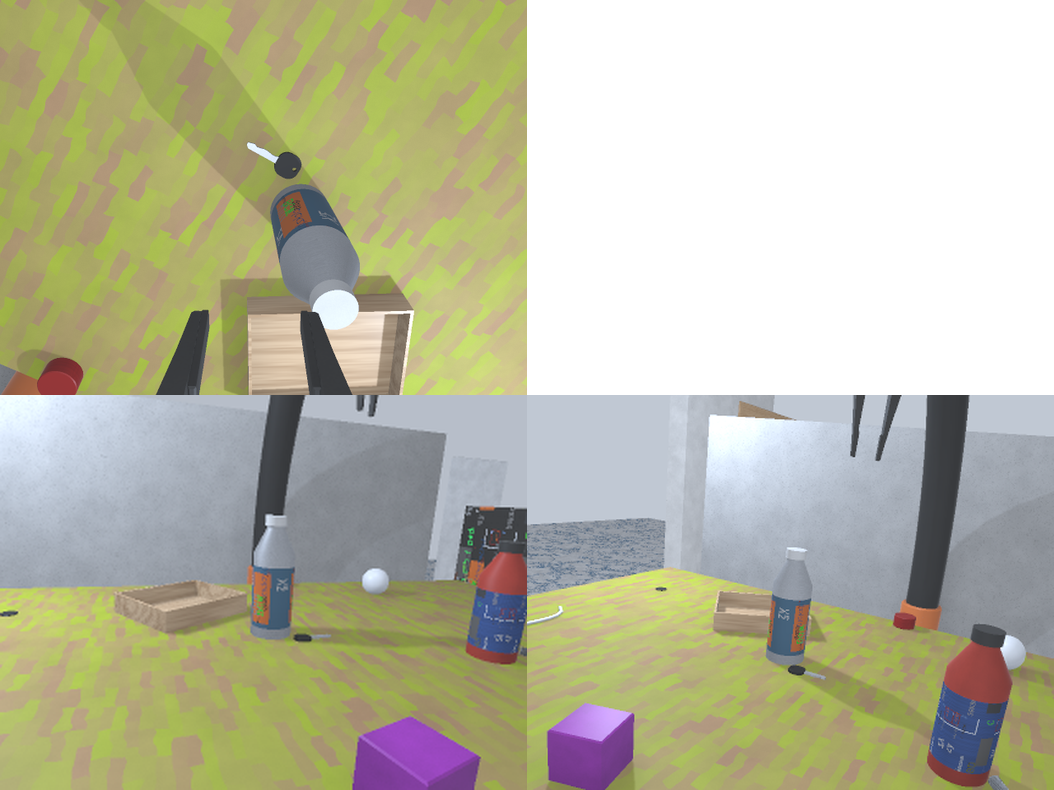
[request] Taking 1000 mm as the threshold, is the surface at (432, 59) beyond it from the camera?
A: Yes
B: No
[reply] B
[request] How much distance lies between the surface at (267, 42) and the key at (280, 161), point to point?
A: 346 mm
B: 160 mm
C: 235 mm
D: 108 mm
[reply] D
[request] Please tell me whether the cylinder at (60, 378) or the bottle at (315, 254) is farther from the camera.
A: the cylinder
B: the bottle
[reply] A
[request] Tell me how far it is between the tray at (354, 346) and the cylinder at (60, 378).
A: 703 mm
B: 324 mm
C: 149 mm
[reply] B
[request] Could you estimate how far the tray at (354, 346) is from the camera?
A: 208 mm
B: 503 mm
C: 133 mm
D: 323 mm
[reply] B
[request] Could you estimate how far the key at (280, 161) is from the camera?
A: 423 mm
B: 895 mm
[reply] A
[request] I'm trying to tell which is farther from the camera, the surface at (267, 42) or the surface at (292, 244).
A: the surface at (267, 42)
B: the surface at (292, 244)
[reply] A
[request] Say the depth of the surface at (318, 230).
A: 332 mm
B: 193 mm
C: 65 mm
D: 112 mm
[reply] A
